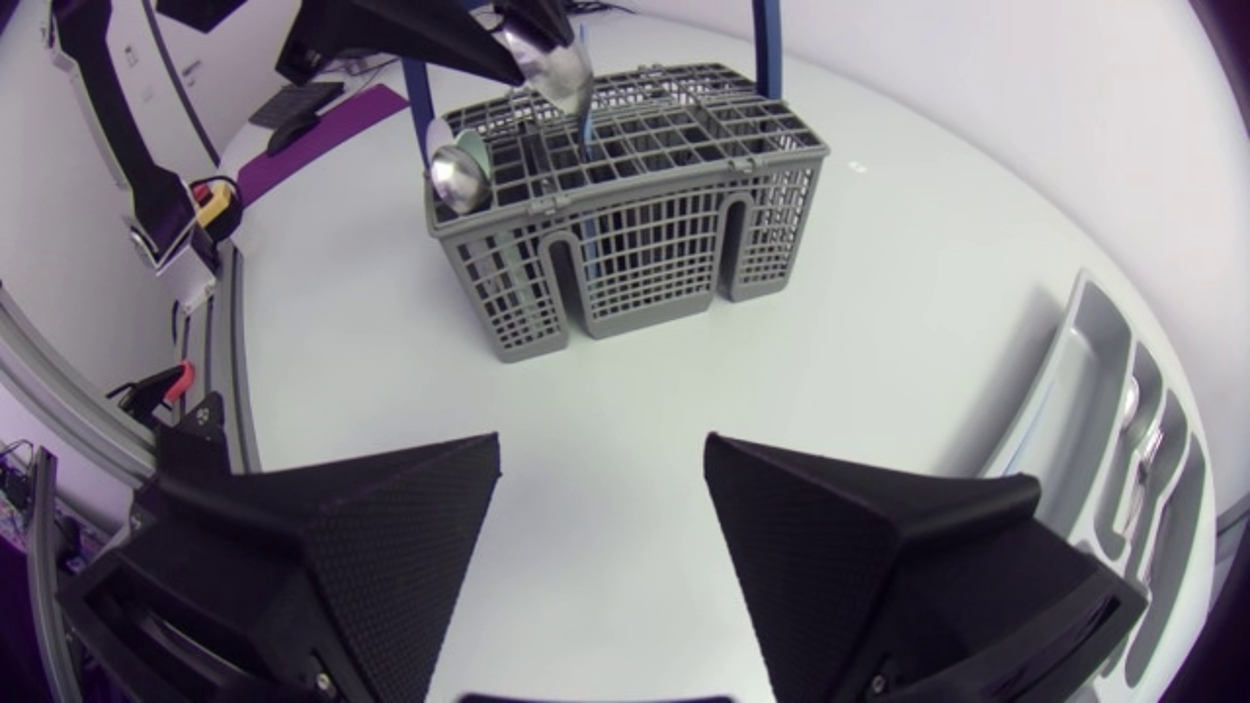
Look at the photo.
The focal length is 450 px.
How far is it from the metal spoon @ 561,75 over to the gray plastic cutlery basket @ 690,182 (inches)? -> 3.3 in.
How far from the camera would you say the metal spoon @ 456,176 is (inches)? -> 7.4 in.
